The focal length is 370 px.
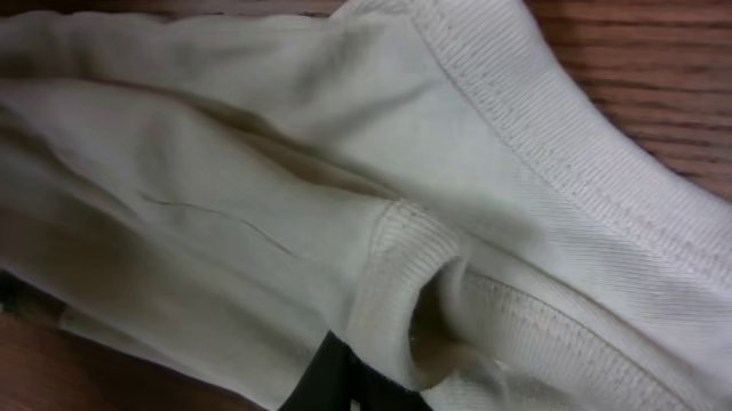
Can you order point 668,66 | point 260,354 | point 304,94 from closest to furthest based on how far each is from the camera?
point 668,66
point 304,94
point 260,354

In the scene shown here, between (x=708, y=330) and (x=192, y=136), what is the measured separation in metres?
0.120

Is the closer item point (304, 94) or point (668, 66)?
point (668, 66)

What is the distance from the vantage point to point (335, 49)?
80 millimetres

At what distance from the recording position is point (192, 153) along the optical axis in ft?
0.309

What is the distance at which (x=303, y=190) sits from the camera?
8.8cm

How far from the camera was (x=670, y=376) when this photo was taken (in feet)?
0.245

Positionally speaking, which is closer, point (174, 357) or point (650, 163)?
point (650, 163)

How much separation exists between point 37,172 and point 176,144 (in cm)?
6.1

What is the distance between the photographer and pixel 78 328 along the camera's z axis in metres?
0.132

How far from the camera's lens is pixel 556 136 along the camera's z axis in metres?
0.071

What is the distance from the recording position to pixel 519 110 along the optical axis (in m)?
0.071

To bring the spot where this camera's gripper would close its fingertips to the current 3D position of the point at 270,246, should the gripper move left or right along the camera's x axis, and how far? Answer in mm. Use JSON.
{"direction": "left", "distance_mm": 23}

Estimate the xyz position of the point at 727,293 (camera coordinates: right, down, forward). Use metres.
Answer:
(0.067, 0.016, 0.068)

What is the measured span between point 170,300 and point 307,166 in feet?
0.218

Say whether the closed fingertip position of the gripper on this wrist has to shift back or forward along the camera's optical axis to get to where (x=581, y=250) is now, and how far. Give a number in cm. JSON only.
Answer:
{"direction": "back", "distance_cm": 2.0}

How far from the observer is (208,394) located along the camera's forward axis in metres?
0.126

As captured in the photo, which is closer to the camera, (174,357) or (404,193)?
(404,193)

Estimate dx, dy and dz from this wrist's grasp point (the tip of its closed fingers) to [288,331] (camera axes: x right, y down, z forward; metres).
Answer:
(-0.020, 0.001, 0.008)

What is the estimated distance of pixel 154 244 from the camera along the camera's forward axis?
110 millimetres

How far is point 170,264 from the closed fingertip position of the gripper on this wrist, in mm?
62

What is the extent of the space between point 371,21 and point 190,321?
0.331 feet

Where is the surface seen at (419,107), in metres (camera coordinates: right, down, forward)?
(0.012, -0.020, 0.078)

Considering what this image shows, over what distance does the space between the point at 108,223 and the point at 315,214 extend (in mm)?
74

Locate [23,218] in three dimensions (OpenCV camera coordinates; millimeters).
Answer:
(-115, 5, 124)

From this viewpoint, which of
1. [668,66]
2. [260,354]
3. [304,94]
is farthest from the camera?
[260,354]

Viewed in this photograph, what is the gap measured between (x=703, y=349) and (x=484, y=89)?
0.067m
